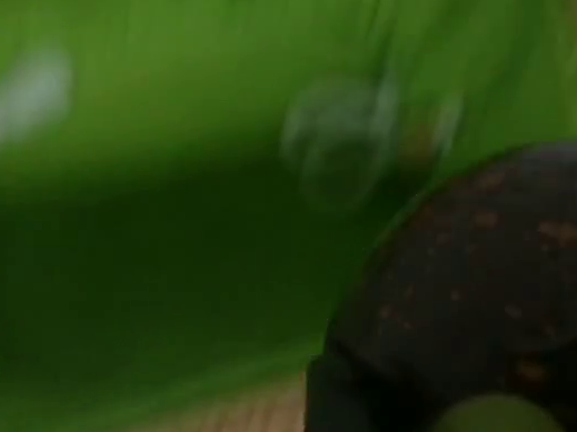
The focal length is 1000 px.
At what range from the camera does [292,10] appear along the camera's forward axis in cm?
35.3

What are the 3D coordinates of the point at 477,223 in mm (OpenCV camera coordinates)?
(20, 1, 108)

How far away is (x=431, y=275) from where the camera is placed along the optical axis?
108 millimetres

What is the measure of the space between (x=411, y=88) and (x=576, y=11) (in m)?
0.068

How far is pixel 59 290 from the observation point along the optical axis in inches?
13.49

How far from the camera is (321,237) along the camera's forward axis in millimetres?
370

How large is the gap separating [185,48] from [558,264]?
0.880 ft

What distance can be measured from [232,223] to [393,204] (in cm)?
6.1

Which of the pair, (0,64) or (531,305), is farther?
(0,64)

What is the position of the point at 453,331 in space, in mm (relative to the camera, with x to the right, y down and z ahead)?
(17, 12, 104)

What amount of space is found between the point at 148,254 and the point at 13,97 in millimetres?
72

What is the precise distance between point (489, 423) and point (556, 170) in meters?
0.029

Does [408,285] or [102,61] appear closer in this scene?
[408,285]

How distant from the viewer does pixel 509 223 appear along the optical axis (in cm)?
10.7

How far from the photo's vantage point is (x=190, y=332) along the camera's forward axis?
348 millimetres

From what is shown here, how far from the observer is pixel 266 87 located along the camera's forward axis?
37.1 centimetres

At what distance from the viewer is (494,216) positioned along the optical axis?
0.108 metres

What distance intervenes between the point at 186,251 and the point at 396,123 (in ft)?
0.295

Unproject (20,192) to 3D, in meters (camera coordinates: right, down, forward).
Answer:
(-0.094, -0.008, 0.348)

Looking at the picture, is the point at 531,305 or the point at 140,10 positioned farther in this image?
the point at 140,10

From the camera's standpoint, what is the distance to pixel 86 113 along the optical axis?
0.352 meters
